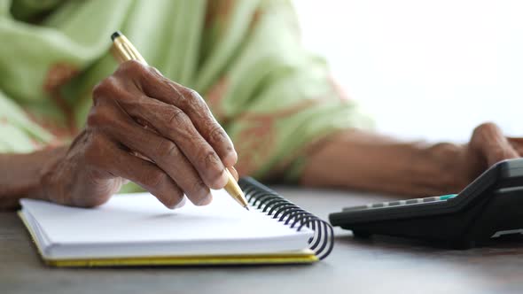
Input: Please report the distance between the lens and the pen at x=134, y=54. (Unit: cm) Answer in JSON.
Output: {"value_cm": 63.4}
Input: Which of pixel x=97, y=39 and the metal spiral binding is at the greater distance from the camera? Answer in JSON.
Output: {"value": "pixel x=97, y=39"}
Input: Find the distance between the spiral notebook and the camera. (Unit: cm) Answer in JSON.
Output: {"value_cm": 53.1}
Input: Need the camera-distance difference: pixel x=27, y=193 minus pixel x=294, y=234. (Unit: cm) Answer in JSON.
Output: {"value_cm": 16.9}
Input: What is the depth value of pixel x=467, y=235 (cm)? Answer in JSON.
Output: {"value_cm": 54.9}
